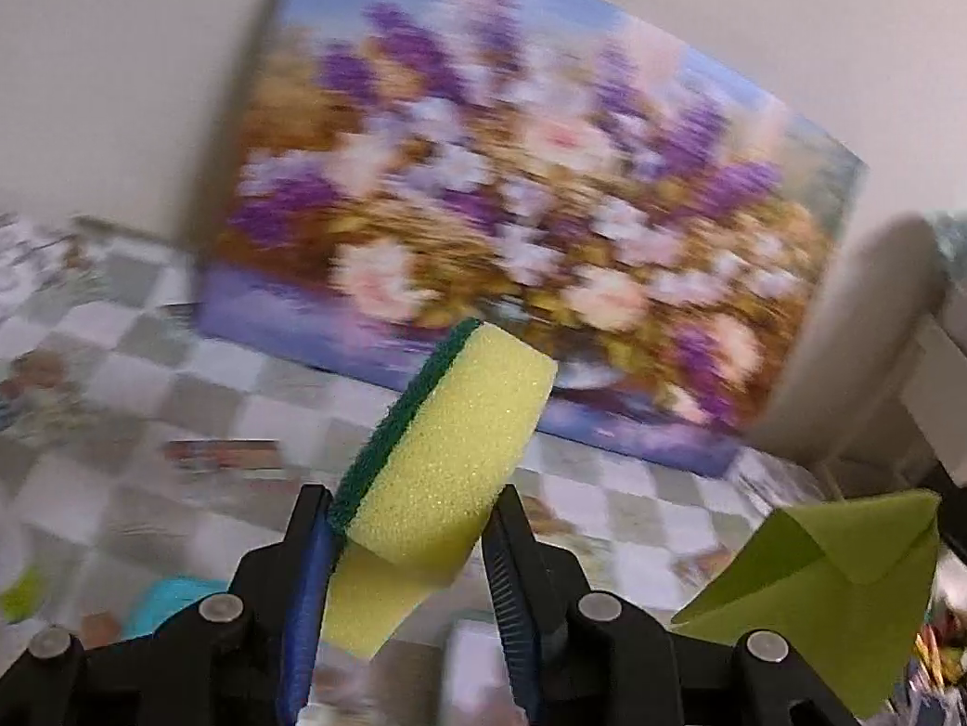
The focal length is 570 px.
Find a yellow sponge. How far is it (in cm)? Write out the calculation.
Pixel: (412, 507)
Endpoints: (360, 453), (483, 526)
Size in pixels = √((483 − 360)² + (526 − 453)²) = 143 px
Real size ≈ 3.0 cm
Distance = focal length × real size / size in pixels = 570 × 3.0 / 143 = 12.0 cm
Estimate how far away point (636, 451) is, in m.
0.55
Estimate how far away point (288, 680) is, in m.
0.07
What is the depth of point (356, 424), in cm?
48.3
